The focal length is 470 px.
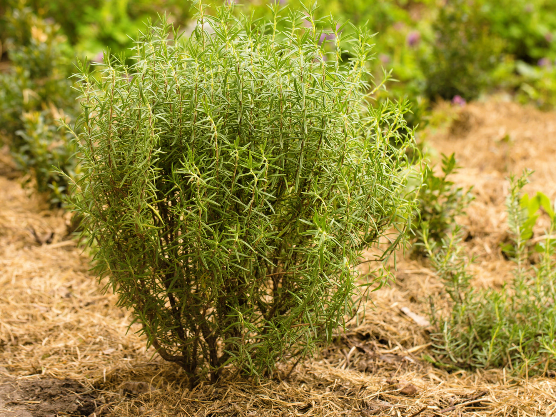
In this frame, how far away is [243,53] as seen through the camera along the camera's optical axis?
1444mm

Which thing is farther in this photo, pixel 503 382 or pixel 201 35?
pixel 503 382

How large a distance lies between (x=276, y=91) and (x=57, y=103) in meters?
3.20

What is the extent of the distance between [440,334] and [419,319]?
16 centimetres

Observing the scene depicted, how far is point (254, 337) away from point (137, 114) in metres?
0.79

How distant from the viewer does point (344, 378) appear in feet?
6.22

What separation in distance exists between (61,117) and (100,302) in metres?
1.15

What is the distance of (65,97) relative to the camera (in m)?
4.00

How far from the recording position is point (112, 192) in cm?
150

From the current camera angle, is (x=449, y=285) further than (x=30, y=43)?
No

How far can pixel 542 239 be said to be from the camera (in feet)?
9.33

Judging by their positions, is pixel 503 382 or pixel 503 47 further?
pixel 503 47

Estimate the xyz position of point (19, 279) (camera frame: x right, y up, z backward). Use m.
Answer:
(-1.40, -0.39, -2.57)

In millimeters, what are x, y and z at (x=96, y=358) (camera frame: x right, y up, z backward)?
(-776, -639, -2023)

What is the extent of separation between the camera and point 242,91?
1391mm

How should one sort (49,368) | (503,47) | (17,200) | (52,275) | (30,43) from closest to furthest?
(49,368), (52,275), (17,200), (30,43), (503,47)

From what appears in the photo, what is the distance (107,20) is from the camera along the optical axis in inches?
237

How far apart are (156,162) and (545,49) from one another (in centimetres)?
728

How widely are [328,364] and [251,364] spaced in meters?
0.60

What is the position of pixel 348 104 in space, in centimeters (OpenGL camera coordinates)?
(24, 35, -160)

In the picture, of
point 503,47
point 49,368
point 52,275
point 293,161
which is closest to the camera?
point 293,161

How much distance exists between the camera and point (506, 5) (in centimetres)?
683

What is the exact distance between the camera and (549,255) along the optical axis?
2.14 metres
